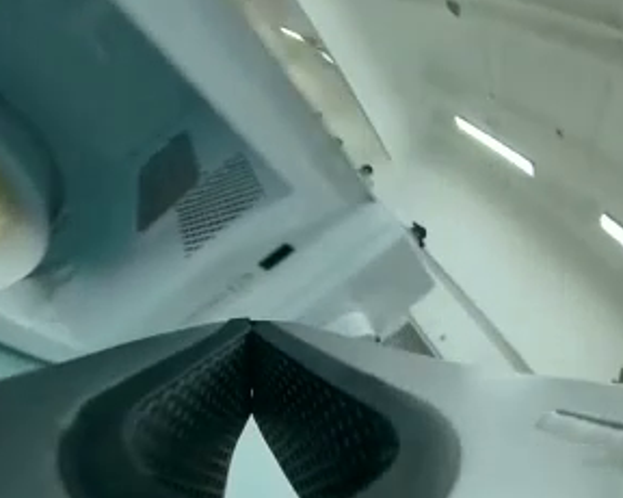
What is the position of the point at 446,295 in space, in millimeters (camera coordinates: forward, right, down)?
(4492, 1825, 669)

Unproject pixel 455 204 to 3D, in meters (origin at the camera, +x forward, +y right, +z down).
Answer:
(4.698, 2.116, -0.578)

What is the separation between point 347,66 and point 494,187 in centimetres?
271.3

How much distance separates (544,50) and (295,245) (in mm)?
3625

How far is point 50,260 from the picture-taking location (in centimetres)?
19.3

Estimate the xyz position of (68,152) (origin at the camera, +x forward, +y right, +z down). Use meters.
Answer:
(0.254, -0.238, -0.084)

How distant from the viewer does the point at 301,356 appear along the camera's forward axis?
88mm

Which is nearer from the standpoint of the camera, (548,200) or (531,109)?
(531,109)

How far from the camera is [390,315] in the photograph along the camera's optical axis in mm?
247

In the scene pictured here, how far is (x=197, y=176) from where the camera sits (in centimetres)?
22.5

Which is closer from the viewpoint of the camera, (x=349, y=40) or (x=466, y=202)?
(x=349, y=40)

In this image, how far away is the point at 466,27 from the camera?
2987 mm

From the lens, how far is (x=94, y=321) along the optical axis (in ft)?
0.639

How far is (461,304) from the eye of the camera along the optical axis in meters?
4.346

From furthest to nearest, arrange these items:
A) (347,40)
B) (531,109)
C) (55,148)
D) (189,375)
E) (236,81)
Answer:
1. (347,40)
2. (531,109)
3. (55,148)
4. (236,81)
5. (189,375)

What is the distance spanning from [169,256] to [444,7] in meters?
4.168

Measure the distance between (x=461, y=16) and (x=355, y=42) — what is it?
138.5cm

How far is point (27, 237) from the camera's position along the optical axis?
17.8 cm

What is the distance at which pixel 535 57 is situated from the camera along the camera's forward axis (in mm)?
2590

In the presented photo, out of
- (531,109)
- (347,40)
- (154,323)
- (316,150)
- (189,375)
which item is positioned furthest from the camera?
(347,40)

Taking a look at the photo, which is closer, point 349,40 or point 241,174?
point 241,174

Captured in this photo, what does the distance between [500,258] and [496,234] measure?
1.083ft

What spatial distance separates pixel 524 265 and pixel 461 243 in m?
0.870
